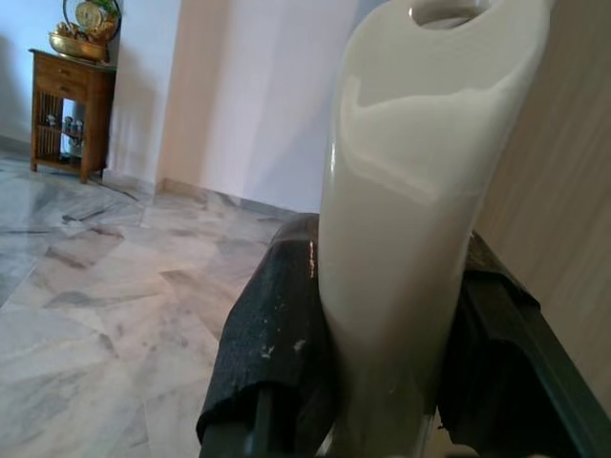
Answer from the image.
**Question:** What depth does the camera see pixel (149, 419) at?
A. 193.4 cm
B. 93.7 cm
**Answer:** B

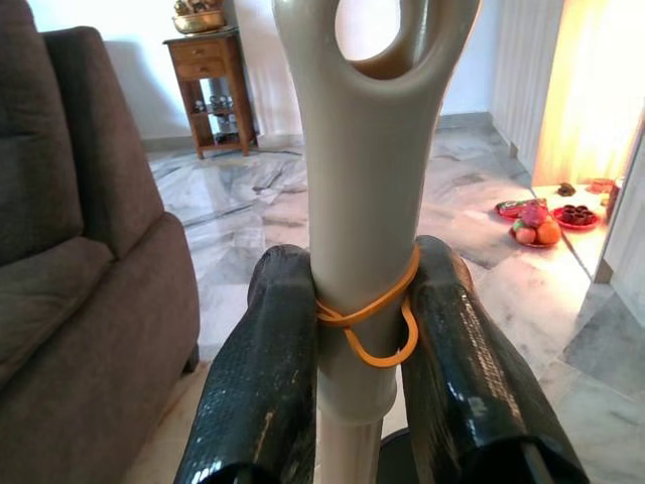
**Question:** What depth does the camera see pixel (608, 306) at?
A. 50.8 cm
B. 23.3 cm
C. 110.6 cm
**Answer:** C

